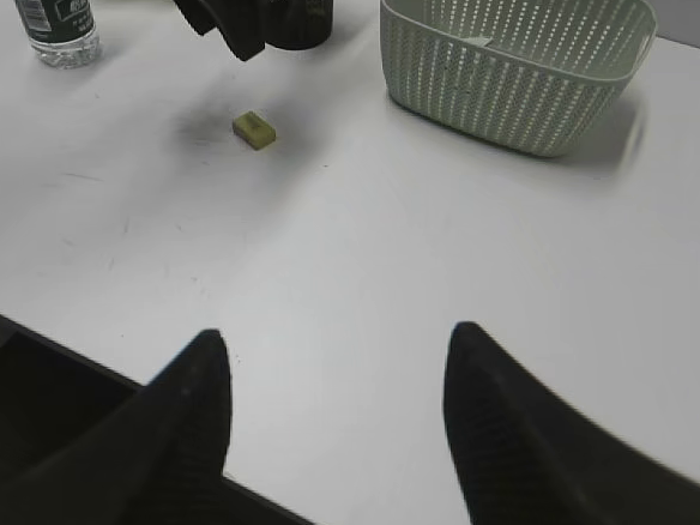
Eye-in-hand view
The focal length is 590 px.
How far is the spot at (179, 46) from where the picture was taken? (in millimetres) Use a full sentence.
The distance from the camera to the spot at (179, 46) is 555 mm.
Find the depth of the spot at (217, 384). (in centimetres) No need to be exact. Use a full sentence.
From where the picture was taken, the spot at (217, 384) is about 11 cm away.
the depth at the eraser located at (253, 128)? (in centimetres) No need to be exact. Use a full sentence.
The eraser located at (253, 128) has a depth from the camera of 48 cm.
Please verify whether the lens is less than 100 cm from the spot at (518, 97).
Yes
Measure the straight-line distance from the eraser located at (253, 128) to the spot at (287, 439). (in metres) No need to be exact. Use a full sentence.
Measured point to point, the eraser located at (253, 128) and the spot at (287, 439) are 0.26 m apart.
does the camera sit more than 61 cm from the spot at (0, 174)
No
